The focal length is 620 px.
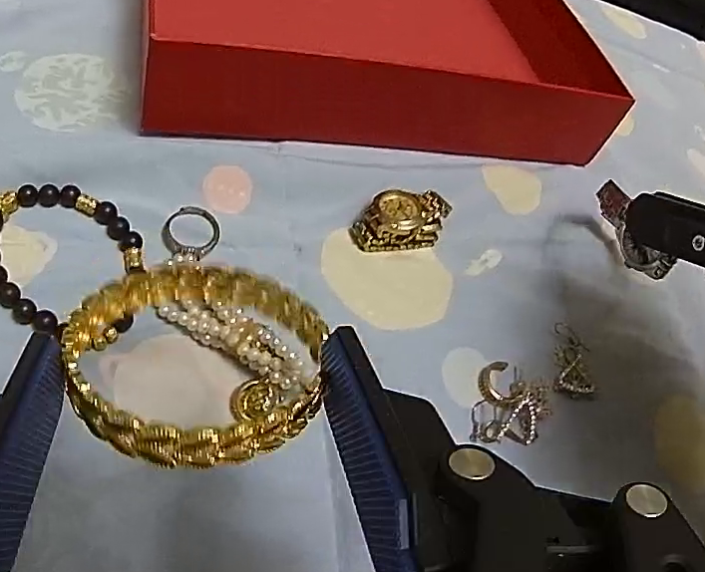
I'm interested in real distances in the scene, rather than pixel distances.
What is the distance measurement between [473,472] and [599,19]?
47.6 cm

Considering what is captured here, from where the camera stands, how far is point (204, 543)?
166 millimetres

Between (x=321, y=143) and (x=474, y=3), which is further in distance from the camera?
(x=474, y=3)

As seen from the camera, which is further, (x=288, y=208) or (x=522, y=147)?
(x=522, y=147)

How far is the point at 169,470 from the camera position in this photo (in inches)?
6.83

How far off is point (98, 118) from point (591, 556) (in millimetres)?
236

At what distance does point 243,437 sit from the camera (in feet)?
0.404

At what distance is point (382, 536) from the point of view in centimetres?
8.3

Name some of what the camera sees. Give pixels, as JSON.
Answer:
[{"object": "gold bangle", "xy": [194, 373]}]

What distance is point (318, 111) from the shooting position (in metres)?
0.245

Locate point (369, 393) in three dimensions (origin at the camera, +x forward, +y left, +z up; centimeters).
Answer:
(10.1, -0.3, -1.8)

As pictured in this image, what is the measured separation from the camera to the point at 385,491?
0.084 metres

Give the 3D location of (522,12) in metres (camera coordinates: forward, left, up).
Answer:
(0.362, -0.117, 0.168)

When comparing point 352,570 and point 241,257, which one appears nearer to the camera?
point 352,570

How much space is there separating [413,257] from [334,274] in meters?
0.036

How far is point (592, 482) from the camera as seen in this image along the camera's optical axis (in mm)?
220

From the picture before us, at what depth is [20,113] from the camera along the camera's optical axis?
0.222 m
